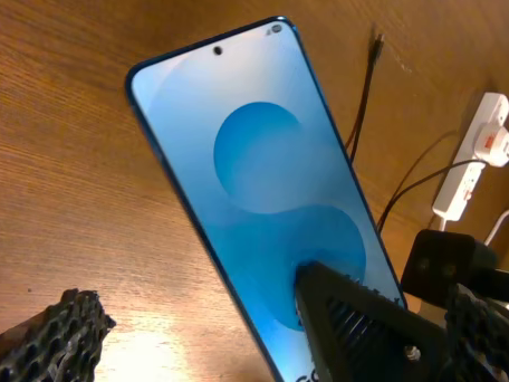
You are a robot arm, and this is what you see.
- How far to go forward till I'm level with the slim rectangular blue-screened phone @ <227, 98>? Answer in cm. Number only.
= 6.8
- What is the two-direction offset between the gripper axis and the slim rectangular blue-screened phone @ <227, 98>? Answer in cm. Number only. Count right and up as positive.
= [-1.9, 3.9]
